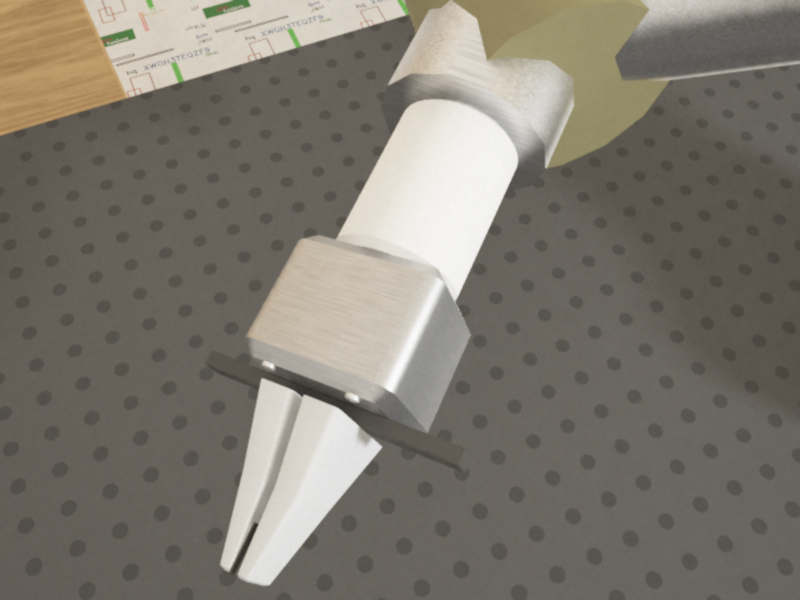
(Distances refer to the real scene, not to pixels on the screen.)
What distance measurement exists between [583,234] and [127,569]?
0.317 meters

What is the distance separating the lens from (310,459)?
0.224 meters

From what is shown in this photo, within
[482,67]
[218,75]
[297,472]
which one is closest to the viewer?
[297,472]

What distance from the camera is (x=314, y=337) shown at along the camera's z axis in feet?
0.765

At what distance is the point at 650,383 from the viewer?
39.7 centimetres

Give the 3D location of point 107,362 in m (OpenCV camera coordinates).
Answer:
(-0.164, 0.035, 0.397)

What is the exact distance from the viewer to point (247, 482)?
0.232 m

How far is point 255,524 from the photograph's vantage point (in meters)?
0.229

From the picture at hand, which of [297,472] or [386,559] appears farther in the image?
[386,559]

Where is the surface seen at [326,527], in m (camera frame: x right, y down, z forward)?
(-0.037, 0.115, 0.358)

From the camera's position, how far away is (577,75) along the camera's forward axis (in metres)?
0.277

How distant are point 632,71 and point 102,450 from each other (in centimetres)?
31.6

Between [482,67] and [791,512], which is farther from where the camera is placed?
[791,512]

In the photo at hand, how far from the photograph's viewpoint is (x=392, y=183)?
255 millimetres

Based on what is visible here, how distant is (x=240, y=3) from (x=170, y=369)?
133.9cm

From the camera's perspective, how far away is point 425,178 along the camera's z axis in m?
0.252

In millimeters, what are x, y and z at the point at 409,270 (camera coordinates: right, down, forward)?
(3, -10, 234)

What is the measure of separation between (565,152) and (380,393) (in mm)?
161

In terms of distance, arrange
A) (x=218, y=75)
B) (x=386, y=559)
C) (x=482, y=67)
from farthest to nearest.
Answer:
(x=218, y=75) → (x=386, y=559) → (x=482, y=67)

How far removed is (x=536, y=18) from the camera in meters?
0.249

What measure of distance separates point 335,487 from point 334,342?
5.1 cm

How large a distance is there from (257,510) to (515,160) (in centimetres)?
16.0
